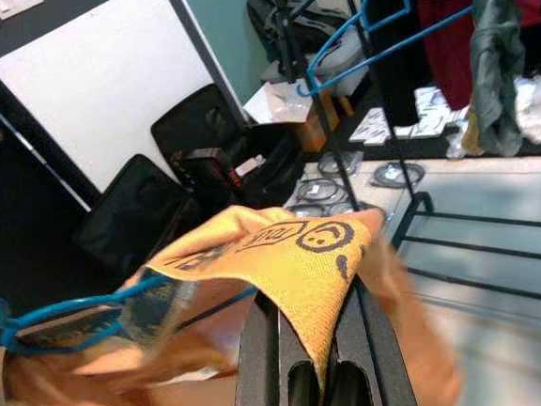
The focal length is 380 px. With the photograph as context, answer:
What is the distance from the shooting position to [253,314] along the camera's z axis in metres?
0.08

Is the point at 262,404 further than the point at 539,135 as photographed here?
No

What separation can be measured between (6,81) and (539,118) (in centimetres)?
161.4

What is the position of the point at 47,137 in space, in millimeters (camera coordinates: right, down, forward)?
(-705, -207, 1194)

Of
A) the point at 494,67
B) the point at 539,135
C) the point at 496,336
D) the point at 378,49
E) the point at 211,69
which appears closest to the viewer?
the point at 494,67

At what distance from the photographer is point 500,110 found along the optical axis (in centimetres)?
46.7

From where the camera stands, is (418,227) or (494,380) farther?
(418,227)

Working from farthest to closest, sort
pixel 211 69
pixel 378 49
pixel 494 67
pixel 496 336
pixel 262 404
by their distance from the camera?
1. pixel 211 69
2. pixel 496 336
3. pixel 378 49
4. pixel 494 67
5. pixel 262 404

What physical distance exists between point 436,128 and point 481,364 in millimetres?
846

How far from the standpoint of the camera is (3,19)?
3.619 feet

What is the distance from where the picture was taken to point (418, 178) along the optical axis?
51.33 inches

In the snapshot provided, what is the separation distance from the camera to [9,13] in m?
1.11

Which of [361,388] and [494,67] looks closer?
[361,388]

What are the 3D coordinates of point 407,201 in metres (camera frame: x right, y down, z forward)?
(0.455, -0.005, 1.261)

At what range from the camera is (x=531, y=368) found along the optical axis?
0.82 m

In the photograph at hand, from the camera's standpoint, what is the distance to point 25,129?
1175 millimetres

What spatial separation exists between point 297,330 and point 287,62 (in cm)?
72.3

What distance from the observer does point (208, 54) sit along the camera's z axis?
1.60m

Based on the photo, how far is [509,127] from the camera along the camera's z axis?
19.16 inches

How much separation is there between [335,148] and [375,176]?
25.62 inches

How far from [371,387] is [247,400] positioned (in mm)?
22

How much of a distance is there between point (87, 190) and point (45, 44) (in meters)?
0.48

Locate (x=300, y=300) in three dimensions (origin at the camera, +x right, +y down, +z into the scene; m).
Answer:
(0.006, 0.020, 0.077)
